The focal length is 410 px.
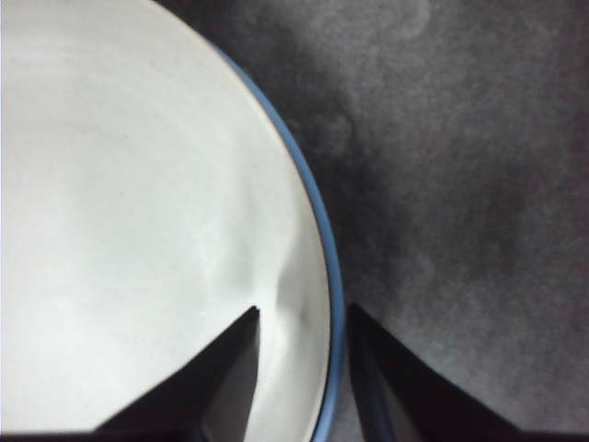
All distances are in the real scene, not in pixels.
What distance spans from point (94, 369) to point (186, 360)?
0.115 feet

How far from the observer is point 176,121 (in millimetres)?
127

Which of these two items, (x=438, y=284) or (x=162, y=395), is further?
(x=438, y=284)

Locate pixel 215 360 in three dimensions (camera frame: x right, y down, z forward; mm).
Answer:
(-18, 30, 89)

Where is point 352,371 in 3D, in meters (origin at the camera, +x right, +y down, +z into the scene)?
(0.014, 0.041, 0.111)

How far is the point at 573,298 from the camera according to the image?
0.121 metres

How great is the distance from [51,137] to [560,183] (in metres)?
0.161

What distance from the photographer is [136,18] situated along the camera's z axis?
0.116 m

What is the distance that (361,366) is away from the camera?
0.332 ft

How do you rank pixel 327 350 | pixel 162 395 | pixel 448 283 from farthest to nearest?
pixel 448 283
pixel 327 350
pixel 162 395

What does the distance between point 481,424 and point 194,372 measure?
0.054m

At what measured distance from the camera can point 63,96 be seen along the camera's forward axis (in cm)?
13.6

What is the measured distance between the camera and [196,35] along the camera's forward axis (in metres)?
0.111

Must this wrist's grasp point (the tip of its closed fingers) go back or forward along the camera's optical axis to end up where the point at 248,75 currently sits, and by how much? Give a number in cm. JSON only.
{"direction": "forward", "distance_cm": 1.9}

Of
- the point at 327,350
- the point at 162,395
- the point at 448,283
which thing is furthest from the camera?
the point at 448,283

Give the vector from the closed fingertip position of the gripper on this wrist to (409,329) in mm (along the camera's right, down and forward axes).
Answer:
(33, 5, 9)

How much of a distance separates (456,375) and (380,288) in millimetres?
35

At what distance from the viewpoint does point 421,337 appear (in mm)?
132

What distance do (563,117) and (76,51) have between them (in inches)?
5.82

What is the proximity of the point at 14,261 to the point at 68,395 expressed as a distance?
5.1cm

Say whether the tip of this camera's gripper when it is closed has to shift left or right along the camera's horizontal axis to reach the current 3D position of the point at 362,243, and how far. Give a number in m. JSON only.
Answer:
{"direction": "right", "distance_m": 0.019}

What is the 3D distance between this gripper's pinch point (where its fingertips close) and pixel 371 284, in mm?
26

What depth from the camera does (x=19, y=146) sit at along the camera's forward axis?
143mm

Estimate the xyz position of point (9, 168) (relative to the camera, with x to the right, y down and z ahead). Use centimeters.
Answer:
(-10.1, -1.8, 14.4)

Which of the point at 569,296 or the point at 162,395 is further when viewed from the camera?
the point at 569,296

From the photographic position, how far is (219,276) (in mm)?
133

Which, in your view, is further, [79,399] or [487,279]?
[79,399]
